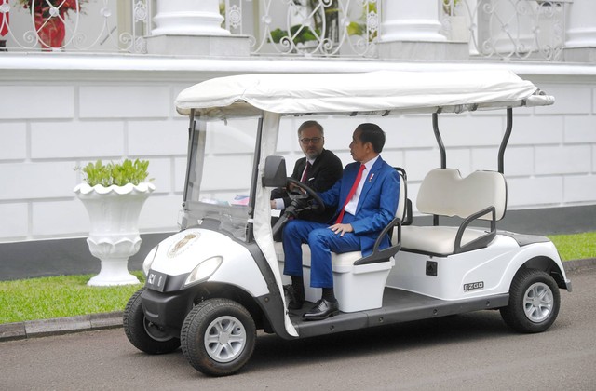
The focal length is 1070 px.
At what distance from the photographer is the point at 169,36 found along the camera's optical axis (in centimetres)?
1284

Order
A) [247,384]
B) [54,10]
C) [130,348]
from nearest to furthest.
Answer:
[247,384], [130,348], [54,10]

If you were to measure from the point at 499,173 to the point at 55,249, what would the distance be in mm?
5574

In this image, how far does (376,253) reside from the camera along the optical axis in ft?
26.4

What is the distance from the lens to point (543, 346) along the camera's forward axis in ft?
27.1

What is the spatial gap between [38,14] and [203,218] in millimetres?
5583

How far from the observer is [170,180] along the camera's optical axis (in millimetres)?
12836

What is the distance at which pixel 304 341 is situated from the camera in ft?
28.8

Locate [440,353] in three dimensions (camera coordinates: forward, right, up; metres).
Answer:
(8.16, 1.09, -1.21)

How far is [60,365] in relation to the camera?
8172 mm

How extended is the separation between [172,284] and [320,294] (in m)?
1.22

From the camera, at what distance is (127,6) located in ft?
52.4

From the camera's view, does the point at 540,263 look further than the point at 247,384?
Yes

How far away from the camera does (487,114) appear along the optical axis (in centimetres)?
1512

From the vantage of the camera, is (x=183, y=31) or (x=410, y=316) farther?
(x=183, y=31)

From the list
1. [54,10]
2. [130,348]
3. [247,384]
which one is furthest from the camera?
[54,10]

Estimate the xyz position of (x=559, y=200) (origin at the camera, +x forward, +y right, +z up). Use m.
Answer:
(15.82, 3.88, -0.08)

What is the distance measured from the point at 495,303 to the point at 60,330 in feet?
12.5

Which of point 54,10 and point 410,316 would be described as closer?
point 410,316

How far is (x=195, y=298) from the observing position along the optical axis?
7711mm

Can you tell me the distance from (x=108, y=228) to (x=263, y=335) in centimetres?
279

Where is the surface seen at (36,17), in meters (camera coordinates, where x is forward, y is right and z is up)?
(12.73, -3.12, 2.13)

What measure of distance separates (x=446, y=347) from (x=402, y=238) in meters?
0.99
